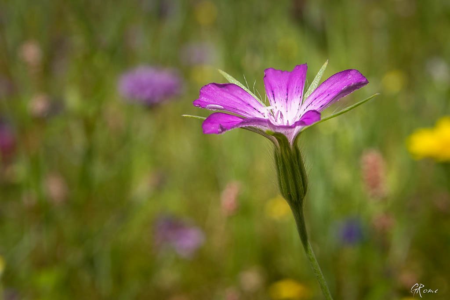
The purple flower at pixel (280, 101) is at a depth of 0.17 meters.
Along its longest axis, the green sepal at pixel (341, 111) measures 0.02 meters.
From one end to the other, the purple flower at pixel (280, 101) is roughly 0.04 meters.
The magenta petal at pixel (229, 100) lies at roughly 0.16 meters from the camera.
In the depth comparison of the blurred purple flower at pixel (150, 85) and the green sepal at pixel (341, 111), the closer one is the green sepal.
